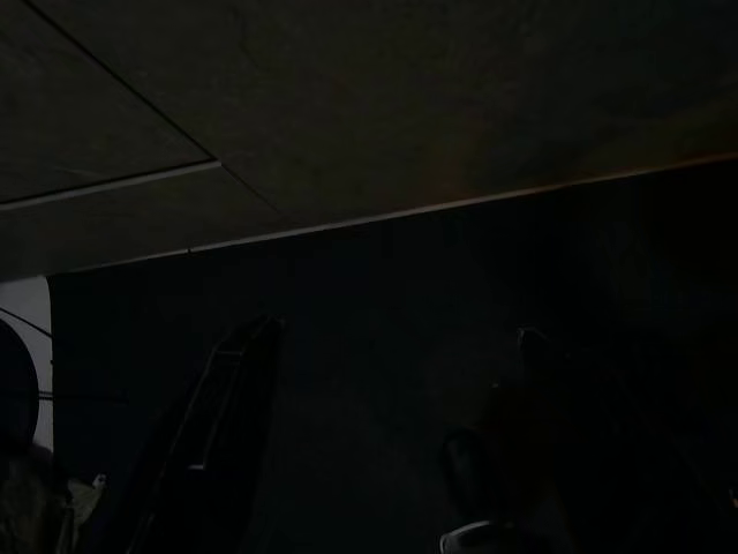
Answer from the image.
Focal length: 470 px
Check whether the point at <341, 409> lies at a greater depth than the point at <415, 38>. Yes
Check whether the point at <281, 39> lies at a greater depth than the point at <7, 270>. No
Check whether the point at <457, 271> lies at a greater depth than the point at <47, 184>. Yes
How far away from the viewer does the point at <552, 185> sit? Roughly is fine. 64 centimetres.
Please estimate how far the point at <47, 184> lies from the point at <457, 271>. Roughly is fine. It comes to 51 centimetres.
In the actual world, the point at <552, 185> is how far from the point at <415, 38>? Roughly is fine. About 41 centimetres apart.
